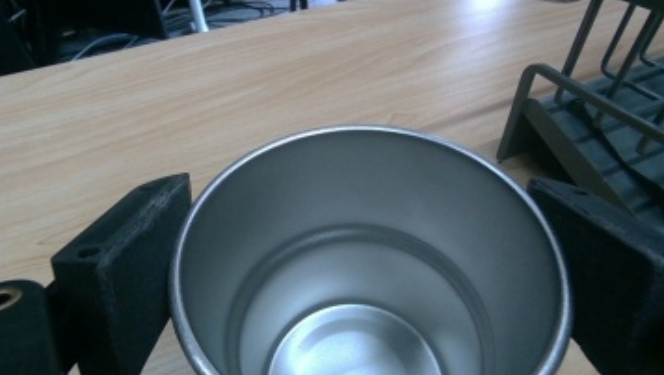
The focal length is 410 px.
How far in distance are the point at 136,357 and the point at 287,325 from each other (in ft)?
0.175

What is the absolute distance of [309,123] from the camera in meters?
0.255

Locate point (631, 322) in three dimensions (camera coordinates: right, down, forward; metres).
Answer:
(0.050, 0.022, 0.069)

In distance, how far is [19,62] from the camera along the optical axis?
1112 millimetres

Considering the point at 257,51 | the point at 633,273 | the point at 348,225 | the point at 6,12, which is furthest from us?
the point at 6,12

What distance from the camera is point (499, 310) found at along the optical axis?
9.2cm

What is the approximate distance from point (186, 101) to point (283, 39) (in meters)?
0.108

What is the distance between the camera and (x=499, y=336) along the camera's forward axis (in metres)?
0.091

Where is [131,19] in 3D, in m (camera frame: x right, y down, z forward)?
(-0.748, -0.627, 1.467)

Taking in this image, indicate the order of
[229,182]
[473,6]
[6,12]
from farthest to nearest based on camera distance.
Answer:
[6,12]
[473,6]
[229,182]

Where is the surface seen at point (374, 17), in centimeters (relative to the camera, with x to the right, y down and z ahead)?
(3.9, -15.5, 36.7)

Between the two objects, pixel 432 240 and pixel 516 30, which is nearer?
pixel 432 240

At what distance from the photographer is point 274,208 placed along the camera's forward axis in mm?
100

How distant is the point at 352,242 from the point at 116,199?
15.5 centimetres

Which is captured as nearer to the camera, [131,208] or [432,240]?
[131,208]

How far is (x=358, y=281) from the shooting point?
12.2 cm

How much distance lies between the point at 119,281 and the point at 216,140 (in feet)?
0.614

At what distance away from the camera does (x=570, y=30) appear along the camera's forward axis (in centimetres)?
33.6

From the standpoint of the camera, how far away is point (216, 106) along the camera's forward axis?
10.69 inches

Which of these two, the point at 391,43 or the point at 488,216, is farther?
the point at 391,43

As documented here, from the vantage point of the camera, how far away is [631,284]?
0.069 meters

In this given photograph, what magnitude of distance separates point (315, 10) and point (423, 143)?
33.2 cm

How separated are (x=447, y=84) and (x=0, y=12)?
1.296 meters
